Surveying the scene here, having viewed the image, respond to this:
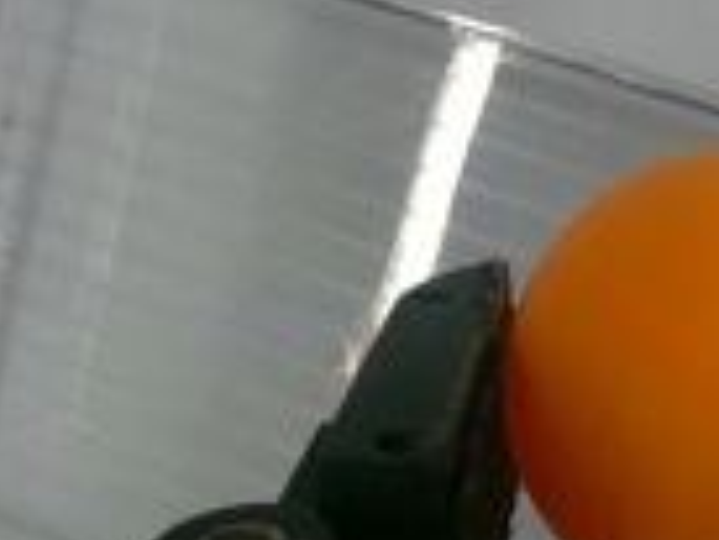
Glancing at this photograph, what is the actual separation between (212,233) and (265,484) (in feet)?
0.20

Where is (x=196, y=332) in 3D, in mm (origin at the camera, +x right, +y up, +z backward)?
(-37, -15, -293)

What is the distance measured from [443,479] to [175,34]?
232 mm

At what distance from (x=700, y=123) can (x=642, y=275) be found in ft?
0.55

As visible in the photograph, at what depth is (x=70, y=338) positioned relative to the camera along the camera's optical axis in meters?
0.31

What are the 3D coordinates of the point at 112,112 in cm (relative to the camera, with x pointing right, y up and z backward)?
(-5.6, 3.8, -29.5)

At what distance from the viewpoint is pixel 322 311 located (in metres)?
0.28

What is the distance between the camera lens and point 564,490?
0.08 m

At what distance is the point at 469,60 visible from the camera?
253 mm

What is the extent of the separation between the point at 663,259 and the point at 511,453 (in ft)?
0.07

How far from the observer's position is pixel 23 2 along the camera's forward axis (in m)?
0.30

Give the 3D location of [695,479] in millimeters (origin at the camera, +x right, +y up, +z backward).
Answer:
(22, -14, -72)

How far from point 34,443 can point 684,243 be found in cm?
26.6

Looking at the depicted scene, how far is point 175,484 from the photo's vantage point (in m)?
0.30

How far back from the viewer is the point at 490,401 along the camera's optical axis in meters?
0.08

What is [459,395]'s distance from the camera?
7.5 cm

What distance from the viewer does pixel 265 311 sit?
0.28 metres
